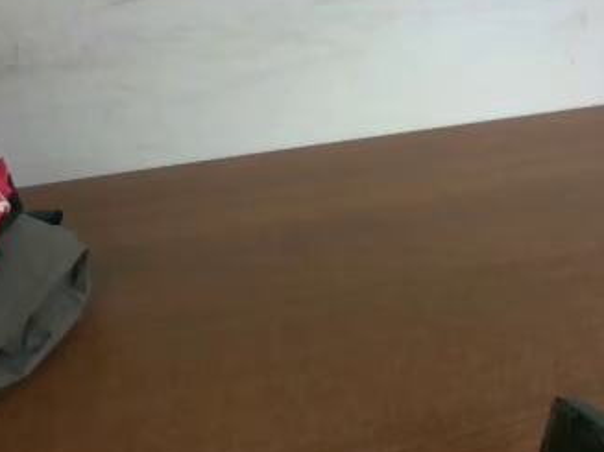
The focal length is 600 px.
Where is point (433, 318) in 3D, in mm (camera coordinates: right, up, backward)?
(81, -58, -385)

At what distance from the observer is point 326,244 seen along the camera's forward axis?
1.531 ft

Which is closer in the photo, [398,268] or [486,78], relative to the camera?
[398,268]

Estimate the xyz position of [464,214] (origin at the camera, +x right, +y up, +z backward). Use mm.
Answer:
(129, 9, -491)

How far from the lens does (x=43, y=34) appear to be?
0.53m

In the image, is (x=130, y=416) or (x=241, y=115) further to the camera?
(x=241, y=115)

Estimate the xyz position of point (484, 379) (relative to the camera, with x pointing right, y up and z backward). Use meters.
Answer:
(0.100, -0.084, -0.338)

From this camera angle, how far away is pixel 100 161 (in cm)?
60.1

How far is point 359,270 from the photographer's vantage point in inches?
17.12

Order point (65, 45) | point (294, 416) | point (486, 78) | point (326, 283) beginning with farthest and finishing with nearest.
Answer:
point (486, 78), point (65, 45), point (326, 283), point (294, 416)

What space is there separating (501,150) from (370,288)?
10.22 inches

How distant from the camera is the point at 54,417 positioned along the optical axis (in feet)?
1.07

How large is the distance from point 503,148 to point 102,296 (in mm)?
402

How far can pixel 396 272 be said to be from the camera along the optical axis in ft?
1.41

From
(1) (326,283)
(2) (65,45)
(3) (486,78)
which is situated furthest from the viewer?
(3) (486,78)

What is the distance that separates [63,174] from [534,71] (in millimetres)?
503

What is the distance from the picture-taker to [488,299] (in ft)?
1.31

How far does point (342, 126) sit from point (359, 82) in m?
0.05

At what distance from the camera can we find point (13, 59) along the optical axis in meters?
0.54

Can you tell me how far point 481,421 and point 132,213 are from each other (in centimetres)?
34.2

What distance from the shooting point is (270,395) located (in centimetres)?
33.4

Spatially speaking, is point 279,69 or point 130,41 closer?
point 130,41

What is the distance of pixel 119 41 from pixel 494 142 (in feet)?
1.24
